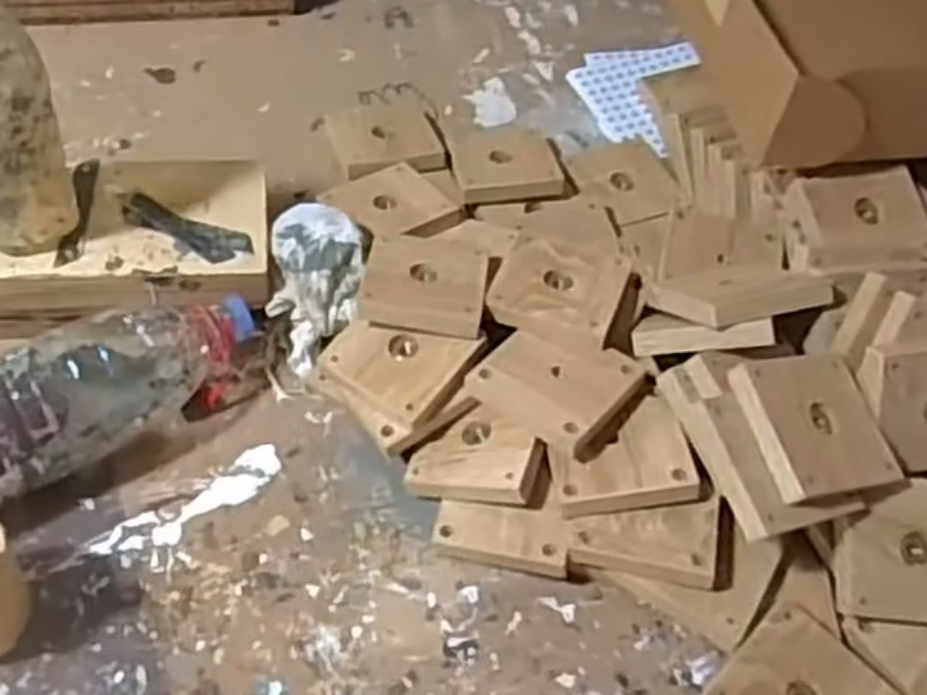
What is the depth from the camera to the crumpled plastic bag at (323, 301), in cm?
70.0
